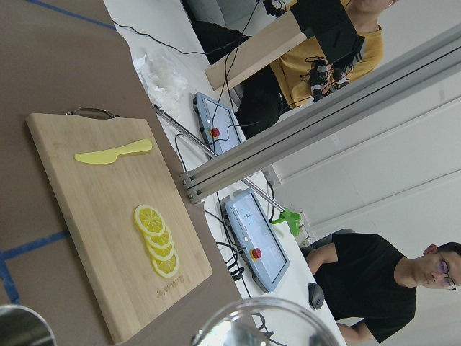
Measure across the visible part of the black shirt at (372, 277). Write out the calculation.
Real size: about 39.8 cm
Edge pixels: (352, 316), (390, 244)
Size in the image = sqrt((390 - 352)^2 + (316 - 244)^2) = 81 px
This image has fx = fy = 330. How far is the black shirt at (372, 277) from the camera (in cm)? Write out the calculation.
Depth = focal length * real size / size in the image = 330 * 39.8 / 81 = 162.1 cm
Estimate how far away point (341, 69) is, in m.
1.16
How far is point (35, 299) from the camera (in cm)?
37.6
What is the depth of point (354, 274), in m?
1.59
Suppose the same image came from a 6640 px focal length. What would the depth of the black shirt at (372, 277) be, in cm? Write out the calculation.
Depth = focal length * real size / size in the image = 6640 * 39.8 / 81 = 3262.6 cm
